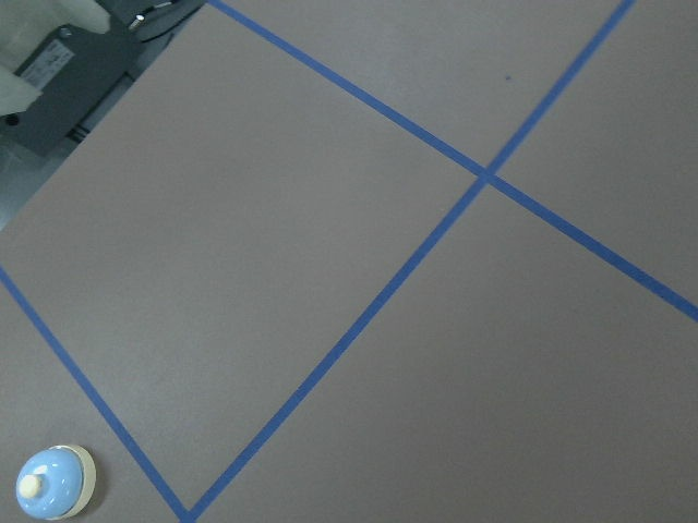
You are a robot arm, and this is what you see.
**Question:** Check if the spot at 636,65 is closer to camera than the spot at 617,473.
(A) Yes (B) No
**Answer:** B

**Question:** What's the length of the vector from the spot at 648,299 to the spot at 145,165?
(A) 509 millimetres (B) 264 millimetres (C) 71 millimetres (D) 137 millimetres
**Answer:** A

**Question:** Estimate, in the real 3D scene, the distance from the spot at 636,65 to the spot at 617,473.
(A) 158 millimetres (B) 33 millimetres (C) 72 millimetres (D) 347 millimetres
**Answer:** D

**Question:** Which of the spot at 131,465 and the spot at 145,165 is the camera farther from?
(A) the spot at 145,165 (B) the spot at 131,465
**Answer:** A

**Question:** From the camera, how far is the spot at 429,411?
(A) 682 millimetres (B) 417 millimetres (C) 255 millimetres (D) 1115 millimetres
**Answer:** B

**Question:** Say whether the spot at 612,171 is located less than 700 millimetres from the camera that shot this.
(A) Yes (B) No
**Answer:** A

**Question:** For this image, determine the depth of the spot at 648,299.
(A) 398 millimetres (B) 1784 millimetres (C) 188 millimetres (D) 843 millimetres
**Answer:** A

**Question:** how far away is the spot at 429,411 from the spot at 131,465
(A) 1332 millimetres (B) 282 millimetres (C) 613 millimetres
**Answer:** B

